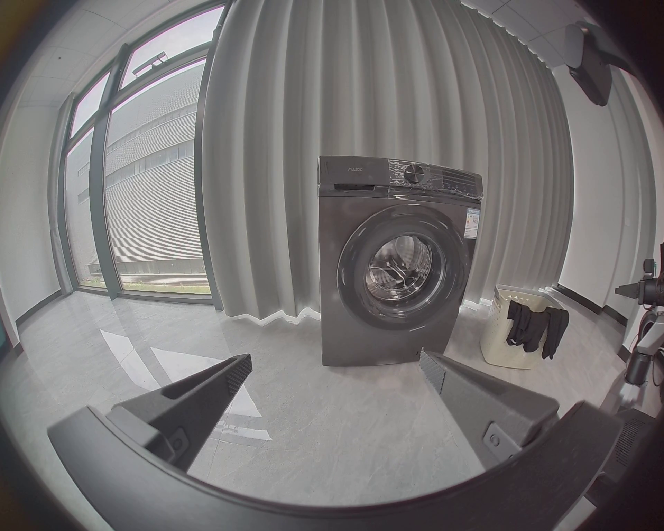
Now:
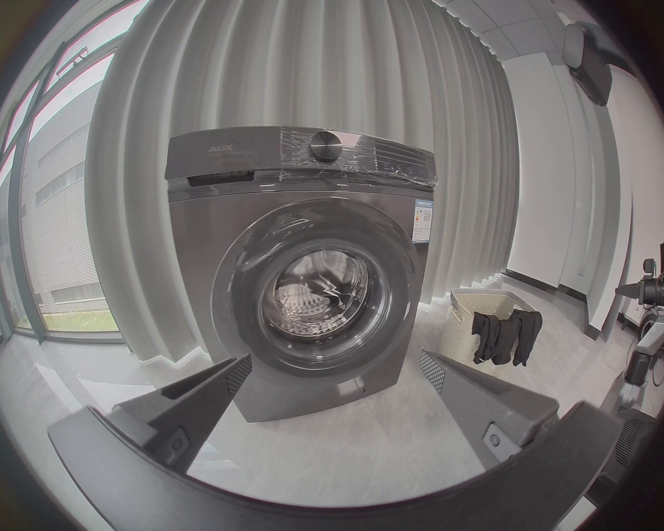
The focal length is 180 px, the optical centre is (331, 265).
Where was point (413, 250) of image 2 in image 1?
[464, 244]
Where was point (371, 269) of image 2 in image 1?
[435, 253]
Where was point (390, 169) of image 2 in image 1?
[451, 188]
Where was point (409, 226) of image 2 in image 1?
[462, 226]
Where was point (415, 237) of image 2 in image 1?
[466, 234]
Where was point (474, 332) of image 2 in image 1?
[509, 317]
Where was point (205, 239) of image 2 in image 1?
[340, 221]
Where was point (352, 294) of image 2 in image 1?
[420, 269]
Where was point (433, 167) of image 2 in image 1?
[480, 185]
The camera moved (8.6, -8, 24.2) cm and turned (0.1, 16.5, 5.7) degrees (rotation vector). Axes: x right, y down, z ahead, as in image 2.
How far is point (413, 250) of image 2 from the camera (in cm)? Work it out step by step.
In image 1: (464, 244)
Lens distortion: too large to triangulate
Estimated depth ≈ 39.1 cm
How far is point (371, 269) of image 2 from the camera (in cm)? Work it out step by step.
In image 1: (435, 253)
Lens distortion: too large to triangulate
Estimated depth ≈ 41.2 cm
